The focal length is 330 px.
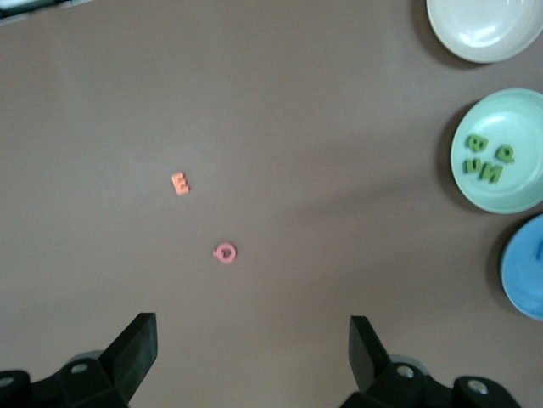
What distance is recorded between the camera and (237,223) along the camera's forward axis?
563mm

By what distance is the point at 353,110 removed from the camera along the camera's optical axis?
54.0 cm

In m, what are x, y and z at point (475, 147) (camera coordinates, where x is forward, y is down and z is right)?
(0.545, -0.100, 0.337)

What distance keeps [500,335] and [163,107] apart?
72.8 cm

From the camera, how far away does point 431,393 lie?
0.10 meters

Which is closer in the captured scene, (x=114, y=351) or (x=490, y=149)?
(x=114, y=351)

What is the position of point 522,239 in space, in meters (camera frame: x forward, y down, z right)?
(0.568, 0.055, 0.433)

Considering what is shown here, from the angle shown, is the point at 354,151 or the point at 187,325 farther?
the point at 187,325

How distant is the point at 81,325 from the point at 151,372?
0.494 ft

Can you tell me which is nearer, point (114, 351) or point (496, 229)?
point (114, 351)

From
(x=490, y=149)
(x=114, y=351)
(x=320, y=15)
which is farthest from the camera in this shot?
(x=490, y=149)

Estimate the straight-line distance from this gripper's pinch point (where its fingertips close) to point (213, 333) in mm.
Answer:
469

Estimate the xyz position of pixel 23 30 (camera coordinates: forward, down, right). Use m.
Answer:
(0.507, -0.275, -0.389)

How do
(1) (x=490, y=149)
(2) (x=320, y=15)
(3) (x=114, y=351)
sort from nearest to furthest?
(3) (x=114, y=351)
(2) (x=320, y=15)
(1) (x=490, y=149)

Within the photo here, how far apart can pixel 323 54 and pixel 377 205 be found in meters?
0.26

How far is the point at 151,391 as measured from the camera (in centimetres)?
60.6

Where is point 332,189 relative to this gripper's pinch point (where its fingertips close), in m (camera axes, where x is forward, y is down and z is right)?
(0.395, -0.092, 0.109)

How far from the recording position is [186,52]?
0.52 m

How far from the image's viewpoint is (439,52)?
1.739ft

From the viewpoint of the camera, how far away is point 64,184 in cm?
54.5

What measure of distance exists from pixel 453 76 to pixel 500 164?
170mm

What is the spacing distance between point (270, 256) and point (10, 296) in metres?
0.46

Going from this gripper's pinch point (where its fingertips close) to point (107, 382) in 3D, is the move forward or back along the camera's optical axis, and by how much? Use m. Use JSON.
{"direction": "back", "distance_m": 0.061}

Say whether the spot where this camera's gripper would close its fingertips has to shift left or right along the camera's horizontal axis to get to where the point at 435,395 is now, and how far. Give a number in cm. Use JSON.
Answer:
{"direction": "right", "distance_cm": 6.0}

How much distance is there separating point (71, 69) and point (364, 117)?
47.7 centimetres

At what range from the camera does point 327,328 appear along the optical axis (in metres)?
0.60

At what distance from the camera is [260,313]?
589 millimetres
